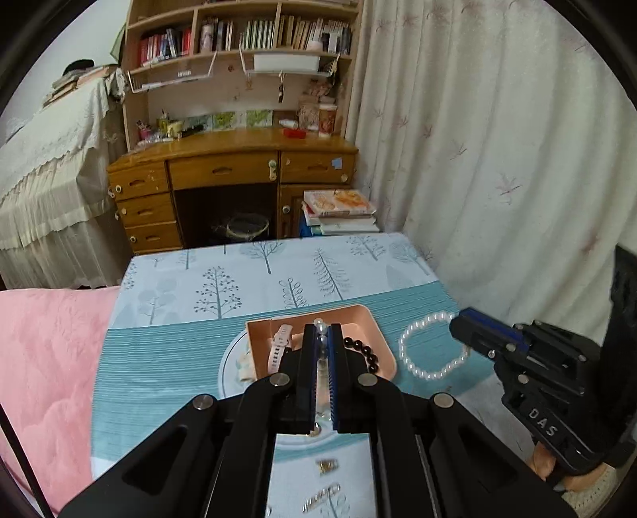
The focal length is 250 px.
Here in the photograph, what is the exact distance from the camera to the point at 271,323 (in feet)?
1.075

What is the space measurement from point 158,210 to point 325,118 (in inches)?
36.12

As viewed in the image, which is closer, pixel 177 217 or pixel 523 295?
pixel 523 295

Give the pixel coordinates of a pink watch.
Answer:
(279, 347)

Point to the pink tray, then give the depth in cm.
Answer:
(364, 326), 36.6 cm

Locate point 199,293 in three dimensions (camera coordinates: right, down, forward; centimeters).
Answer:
(-20.9, 4.2, 39.9)

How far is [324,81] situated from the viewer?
42.33 inches

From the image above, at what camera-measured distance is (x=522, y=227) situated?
13.90 inches

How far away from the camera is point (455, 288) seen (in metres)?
0.543

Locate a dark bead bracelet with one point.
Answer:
(364, 351)

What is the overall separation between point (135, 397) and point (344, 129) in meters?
1.322

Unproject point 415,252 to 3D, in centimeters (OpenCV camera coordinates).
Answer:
(23.4, -4.3, 54.9)

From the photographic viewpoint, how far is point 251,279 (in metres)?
0.439

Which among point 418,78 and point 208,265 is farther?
point 418,78

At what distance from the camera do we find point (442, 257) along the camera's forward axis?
1.910 ft

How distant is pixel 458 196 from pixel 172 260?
2.245 feet

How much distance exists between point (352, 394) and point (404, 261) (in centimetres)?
48.8

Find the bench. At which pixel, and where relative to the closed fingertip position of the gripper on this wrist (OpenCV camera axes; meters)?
(159, 359), offset (-0.237, 0.099, 0.167)

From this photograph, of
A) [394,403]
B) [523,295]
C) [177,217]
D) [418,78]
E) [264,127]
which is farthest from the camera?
[264,127]

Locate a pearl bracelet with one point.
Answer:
(422, 371)

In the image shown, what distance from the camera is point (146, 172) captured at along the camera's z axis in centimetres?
82.1

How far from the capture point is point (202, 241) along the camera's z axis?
1.311m
